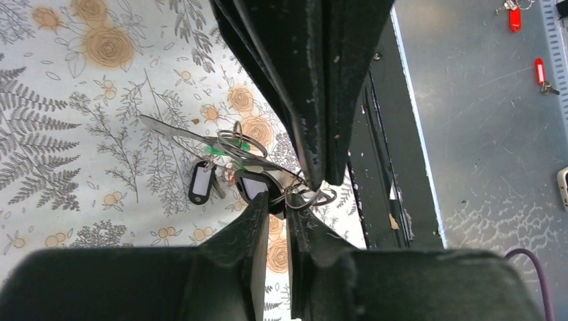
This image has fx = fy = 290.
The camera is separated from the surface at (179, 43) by 31.1 cm.
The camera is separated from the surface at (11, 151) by 25.9 cm.
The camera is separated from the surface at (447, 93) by 43.6 cm.
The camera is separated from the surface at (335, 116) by 8.9 cm.
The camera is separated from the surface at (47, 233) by 26.5 cm.
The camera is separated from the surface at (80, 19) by 28.1 cm.
